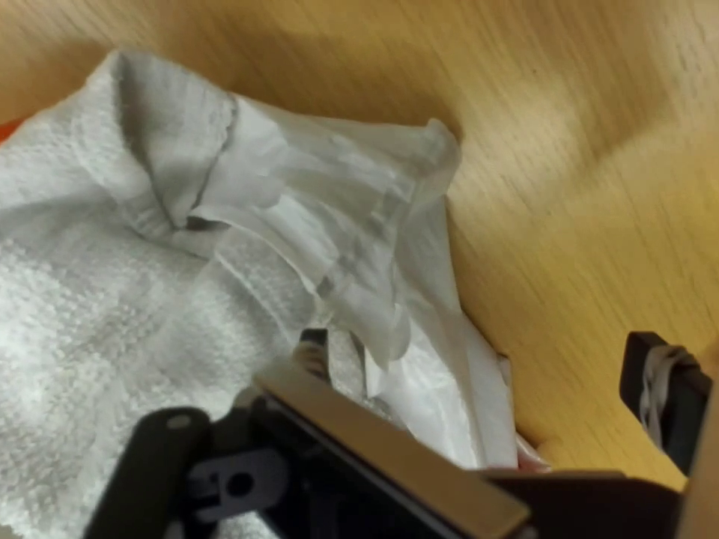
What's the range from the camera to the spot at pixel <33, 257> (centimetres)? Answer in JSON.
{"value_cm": 16.8}
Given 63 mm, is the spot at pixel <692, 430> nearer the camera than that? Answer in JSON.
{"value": false}
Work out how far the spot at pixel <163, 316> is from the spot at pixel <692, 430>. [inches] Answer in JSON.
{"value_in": 5.8}
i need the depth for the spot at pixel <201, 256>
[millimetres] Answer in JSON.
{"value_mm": 180}
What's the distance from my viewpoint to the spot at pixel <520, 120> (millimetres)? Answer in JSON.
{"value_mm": 169}
